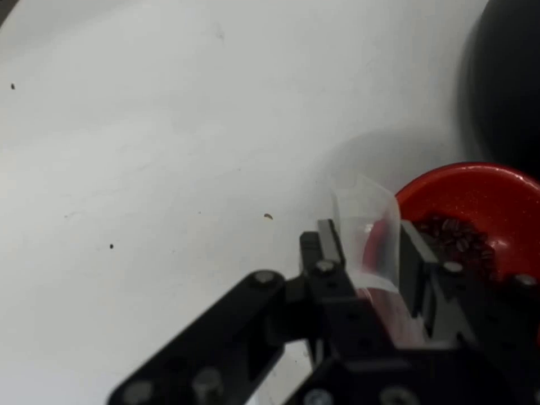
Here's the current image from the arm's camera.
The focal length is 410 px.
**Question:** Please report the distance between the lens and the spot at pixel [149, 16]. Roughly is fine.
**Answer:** 31 cm

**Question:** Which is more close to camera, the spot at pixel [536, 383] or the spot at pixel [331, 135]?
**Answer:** the spot at pixel [536, 383]

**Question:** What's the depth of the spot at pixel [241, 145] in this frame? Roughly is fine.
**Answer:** 31 cm

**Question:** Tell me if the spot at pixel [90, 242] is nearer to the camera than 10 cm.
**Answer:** no

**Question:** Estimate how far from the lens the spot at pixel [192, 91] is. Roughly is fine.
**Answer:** 31 cm

